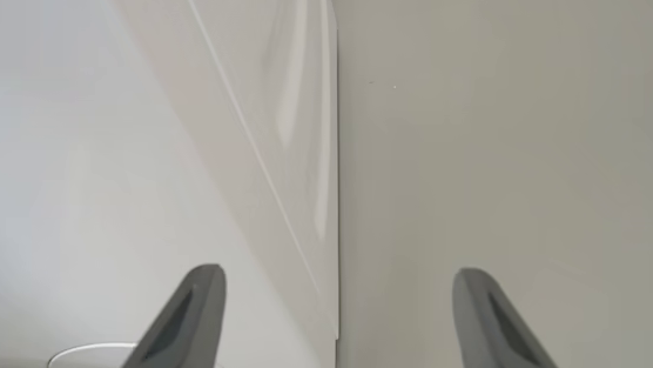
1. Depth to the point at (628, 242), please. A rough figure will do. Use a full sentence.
The camera is separated from the point at (628, 242) by 41 centimetres.
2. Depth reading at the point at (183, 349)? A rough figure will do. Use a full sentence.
The estimated depth of the point at (183, 349) from the camera is 8 centimetres.
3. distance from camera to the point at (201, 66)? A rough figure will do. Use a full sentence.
The z-distance from the camera to the point at (201, 66) is 20 centimetres.
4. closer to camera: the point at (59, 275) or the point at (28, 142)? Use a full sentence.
Looking at the point at (59, 275) and the point at (28, 142), the camera sits closer to the point at (28, 142).
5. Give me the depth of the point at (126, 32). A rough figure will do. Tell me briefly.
The point at (126, 32) sits 15 centimetres from the camera.
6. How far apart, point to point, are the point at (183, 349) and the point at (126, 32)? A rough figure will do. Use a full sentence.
The 3D distance between the point at (183, 349) and the point at (126, 32) comes to 10 centimetres.
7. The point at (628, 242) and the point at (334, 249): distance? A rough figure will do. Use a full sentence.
The actual distance between the point at (628, 242) and the point at (334, 249) is close to 21 centimetres.
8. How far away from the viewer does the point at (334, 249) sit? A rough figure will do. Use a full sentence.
From the lens, the point at (334, 249) is about 43 centimetres away.
